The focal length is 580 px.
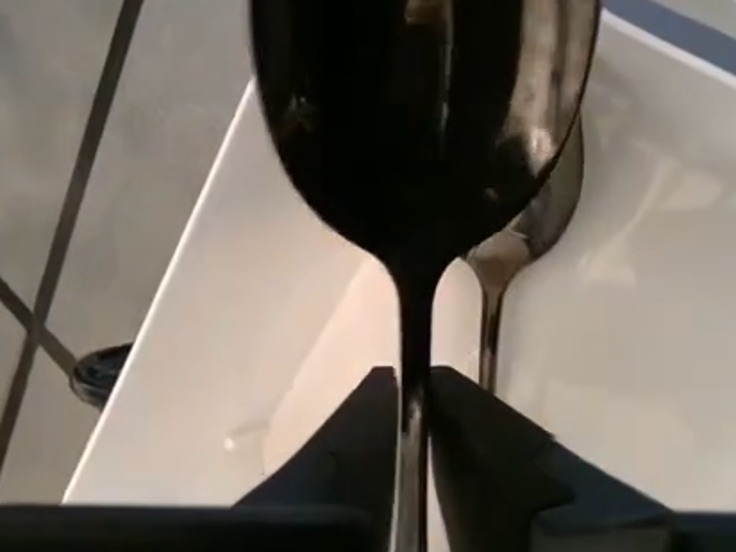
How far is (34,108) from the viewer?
5.530 ft

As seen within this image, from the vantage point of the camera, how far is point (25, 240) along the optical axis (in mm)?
1743

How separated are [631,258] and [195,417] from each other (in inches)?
4.41

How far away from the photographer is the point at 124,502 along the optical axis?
138mm

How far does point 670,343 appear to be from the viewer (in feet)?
0.468

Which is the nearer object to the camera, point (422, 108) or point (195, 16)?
point (422, 108)

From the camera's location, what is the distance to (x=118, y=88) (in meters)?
1.508

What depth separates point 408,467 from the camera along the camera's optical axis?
0.098 m

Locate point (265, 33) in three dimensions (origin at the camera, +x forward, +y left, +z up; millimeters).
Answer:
(81, 14, 34)

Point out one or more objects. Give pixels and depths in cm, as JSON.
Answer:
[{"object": "dark spoon", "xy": [424, 106], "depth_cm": 8.4}]

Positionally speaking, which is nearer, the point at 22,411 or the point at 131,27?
the point at 131,27

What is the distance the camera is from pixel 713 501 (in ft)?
0.459

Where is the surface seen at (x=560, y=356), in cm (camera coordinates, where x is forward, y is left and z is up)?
(15.5, -5.1, -2.2)

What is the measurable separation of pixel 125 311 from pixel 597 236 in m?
1.566

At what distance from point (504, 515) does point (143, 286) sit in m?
1.556

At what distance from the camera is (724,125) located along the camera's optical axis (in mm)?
133

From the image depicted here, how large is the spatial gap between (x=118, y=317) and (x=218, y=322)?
1.582 meters

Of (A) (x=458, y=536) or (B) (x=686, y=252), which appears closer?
(A) (x=458, y=536)
